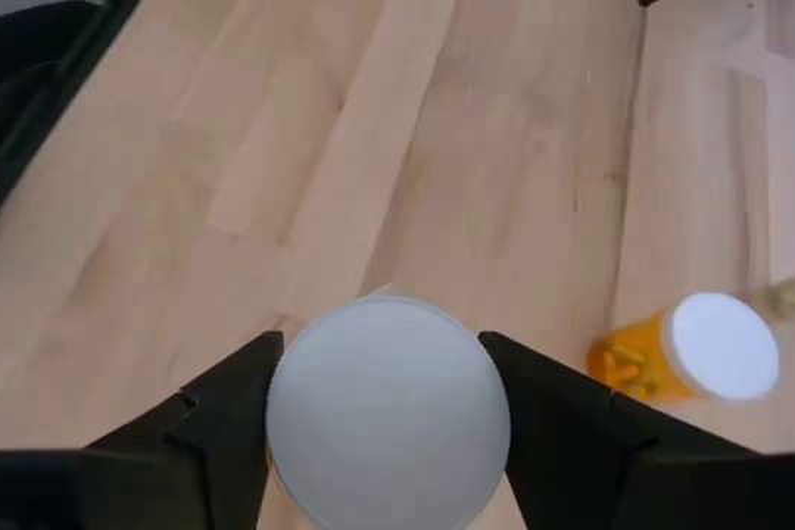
- Work out how far the white round cap at (389,427) is from the camera's viewpoint. [millimeters] Answer in JSON.
- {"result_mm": 90}
- will need to grip the small orange medicine bottle at (700,352), how wide is it
[millimeters] Answer in JSON.
- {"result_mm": 42}
- How far would I have to move to get from the small orange medicine bottle at (700,352) to the white round cap at (389,427) in a straight line (millimeters)? Answer in JSON.
- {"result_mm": 171}
- What is the depth value of the small orange medicine bottle at (700,352) (millimeters)? Answer in JSON.
- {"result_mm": 192}
